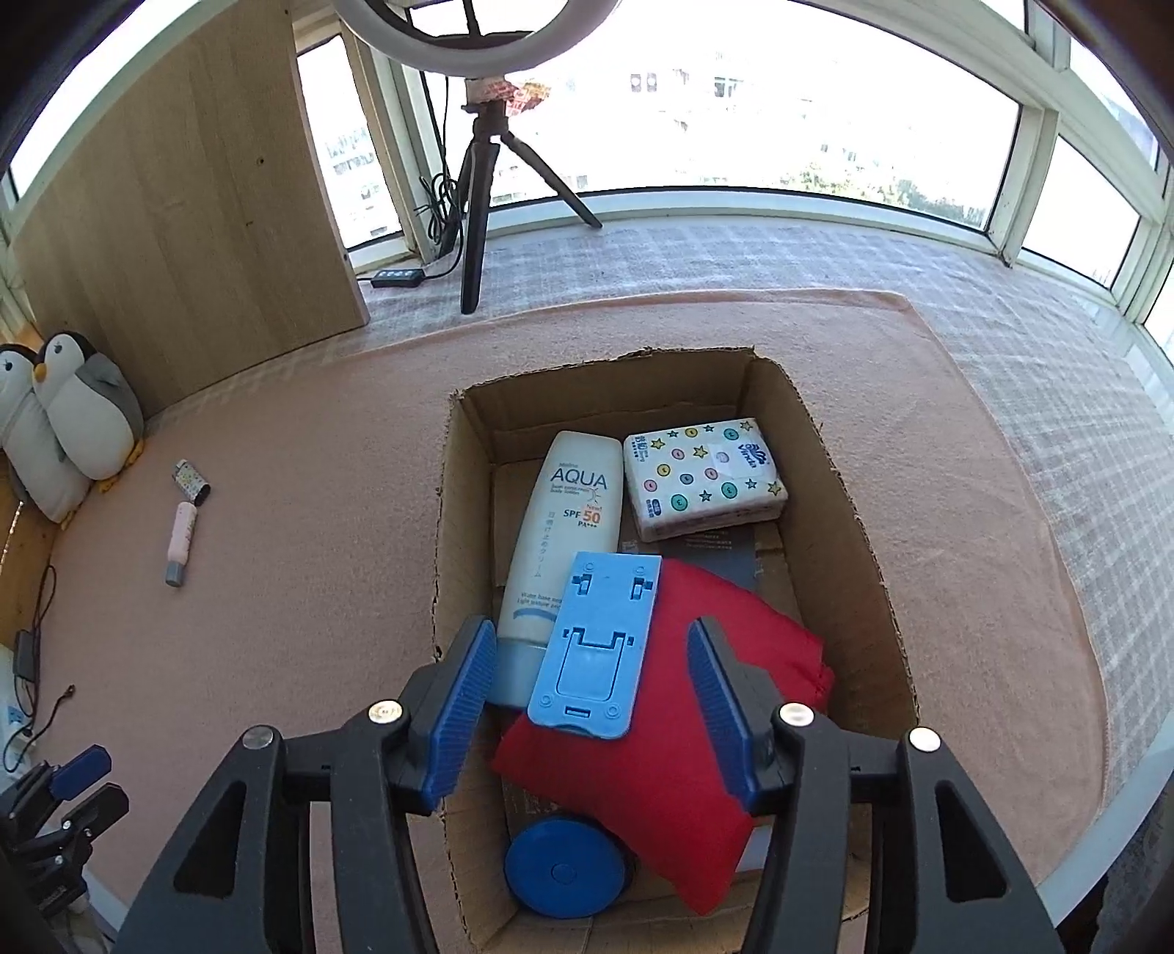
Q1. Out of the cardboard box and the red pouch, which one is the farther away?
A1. the cardboard box

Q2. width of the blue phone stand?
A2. 35 mm

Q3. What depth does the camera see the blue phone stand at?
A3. 161 mm

